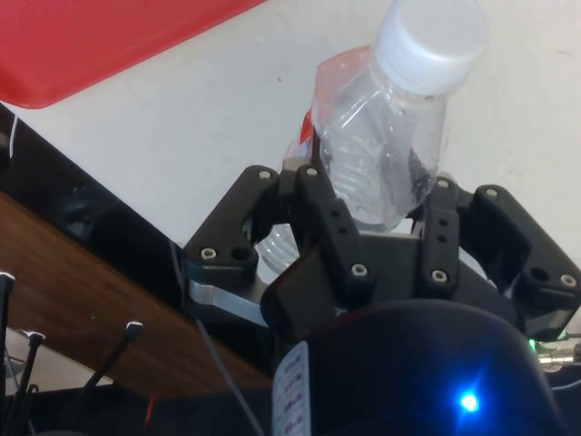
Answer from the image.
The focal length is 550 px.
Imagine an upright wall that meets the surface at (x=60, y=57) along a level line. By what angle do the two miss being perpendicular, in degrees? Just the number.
3

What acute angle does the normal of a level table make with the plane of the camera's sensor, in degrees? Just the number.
34

